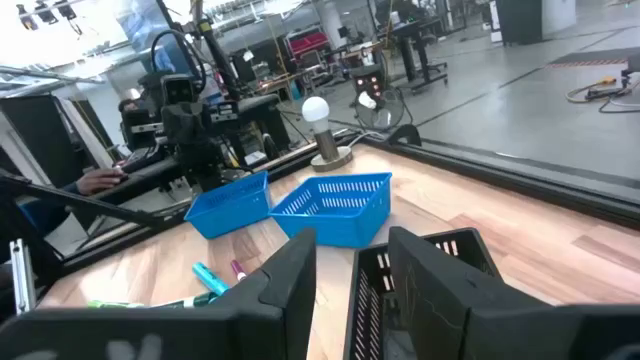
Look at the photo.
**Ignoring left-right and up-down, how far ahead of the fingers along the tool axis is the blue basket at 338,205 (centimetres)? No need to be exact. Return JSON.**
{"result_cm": 37}

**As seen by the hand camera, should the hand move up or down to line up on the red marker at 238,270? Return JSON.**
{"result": "down"}

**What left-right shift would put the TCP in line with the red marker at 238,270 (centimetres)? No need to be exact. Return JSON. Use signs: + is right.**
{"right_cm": -13}

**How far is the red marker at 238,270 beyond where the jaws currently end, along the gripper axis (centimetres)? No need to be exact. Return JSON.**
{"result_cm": 28}

